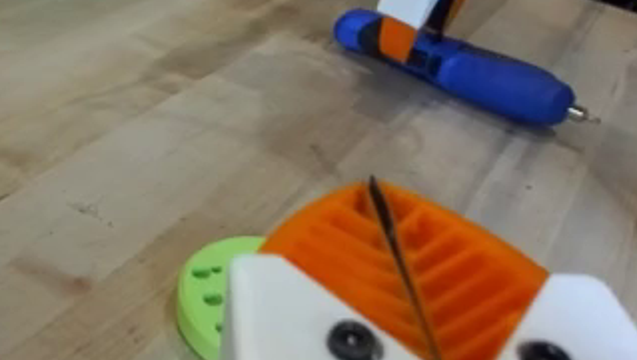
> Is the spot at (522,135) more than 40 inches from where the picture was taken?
no
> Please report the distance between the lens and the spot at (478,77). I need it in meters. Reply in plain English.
The camera sees the spot at (478,77) at a depth of 0.600 meters.
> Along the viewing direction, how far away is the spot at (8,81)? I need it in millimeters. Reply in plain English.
Looking through the camera, the spot at (8,81) is about 507 millimeters away.
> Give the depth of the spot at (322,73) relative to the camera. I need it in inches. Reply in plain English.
The distance from the camera to the spot at (322,73) is 24.2 inches.
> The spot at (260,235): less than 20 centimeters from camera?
no
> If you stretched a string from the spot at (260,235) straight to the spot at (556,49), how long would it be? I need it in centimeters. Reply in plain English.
As the crow flies, the spot at (260,235) to the spot at (556,49) is 43.6 centimeters.
